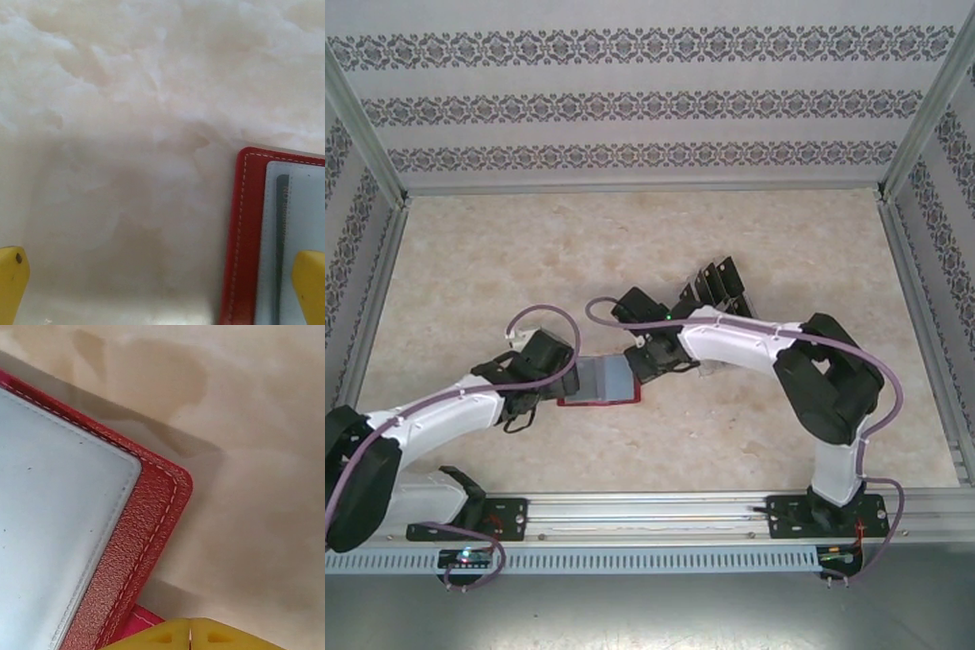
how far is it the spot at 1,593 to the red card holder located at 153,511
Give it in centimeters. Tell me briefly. approx 5.4 centimeters
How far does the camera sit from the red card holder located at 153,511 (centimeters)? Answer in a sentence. It's 11.1 centimeters away.
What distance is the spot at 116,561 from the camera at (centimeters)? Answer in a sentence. The depth is 11.4 centimeters.
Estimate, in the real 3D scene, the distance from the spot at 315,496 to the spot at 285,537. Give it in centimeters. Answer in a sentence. I get 1.5 centimeters.
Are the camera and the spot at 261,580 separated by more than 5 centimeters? Yes.
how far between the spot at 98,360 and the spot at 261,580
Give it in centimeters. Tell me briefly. Looks like 8.0 centimeters.
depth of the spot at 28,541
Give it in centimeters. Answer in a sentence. The camera is 11.5 centimeters from the spot at 28,541.
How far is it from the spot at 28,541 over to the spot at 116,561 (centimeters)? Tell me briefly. ~2.7 centimeters
